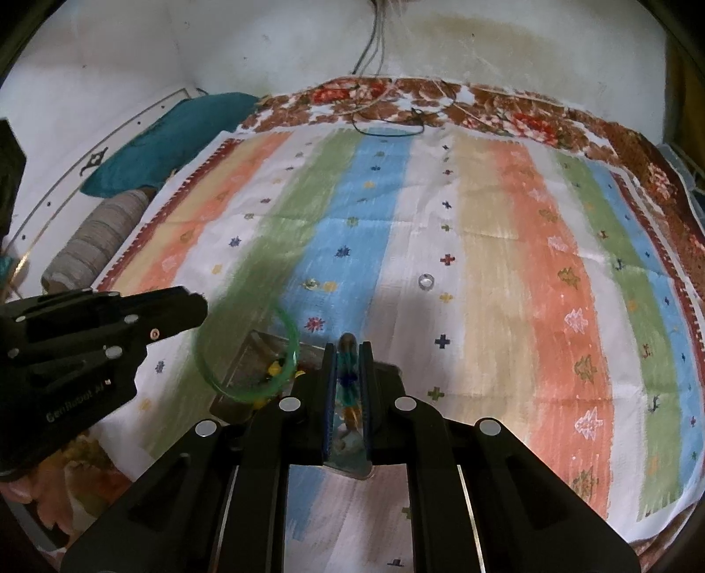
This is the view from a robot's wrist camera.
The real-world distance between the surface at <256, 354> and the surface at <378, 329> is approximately 13.2 centimeters.
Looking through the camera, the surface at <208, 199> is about 52.4 centimeters away.
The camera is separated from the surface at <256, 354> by 24.5 centimeters.
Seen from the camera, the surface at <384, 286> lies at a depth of 32.6 centimeters.
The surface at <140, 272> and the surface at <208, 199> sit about 22.2 centimeters from each other.
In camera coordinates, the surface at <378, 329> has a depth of 29.2 centimeters.
